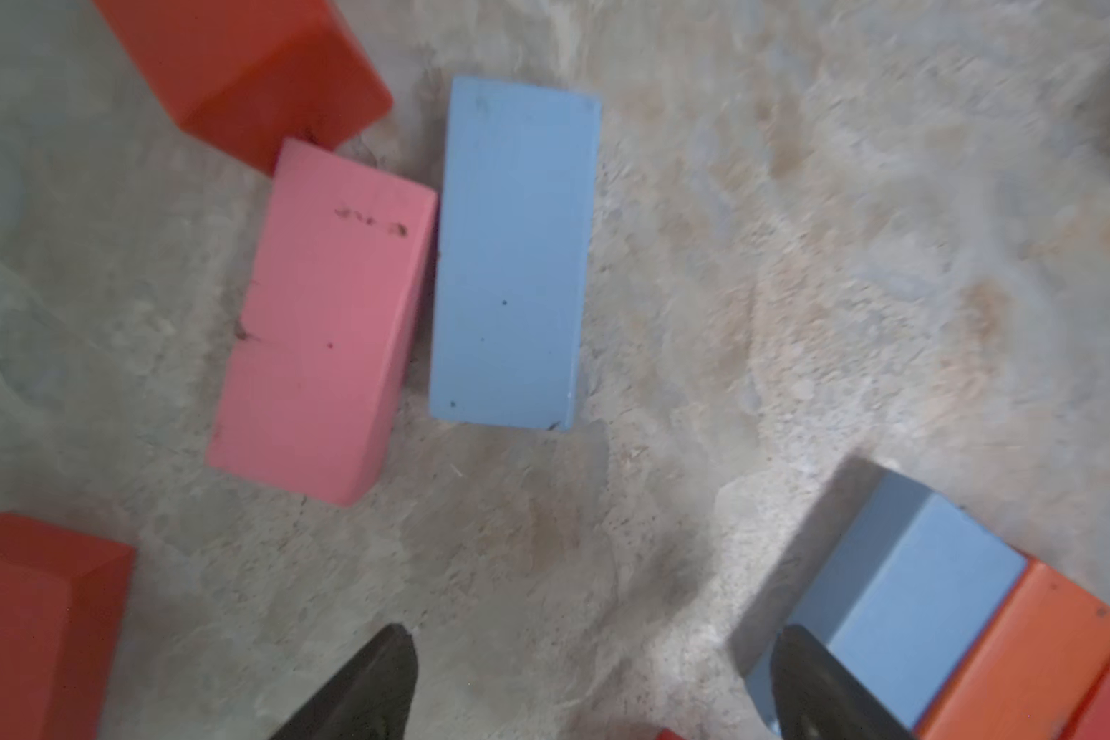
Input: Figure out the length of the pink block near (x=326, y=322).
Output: 5.8 cm
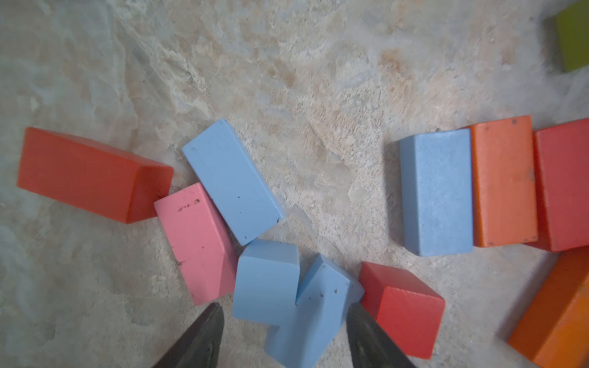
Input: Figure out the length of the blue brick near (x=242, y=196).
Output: 5.8 cm
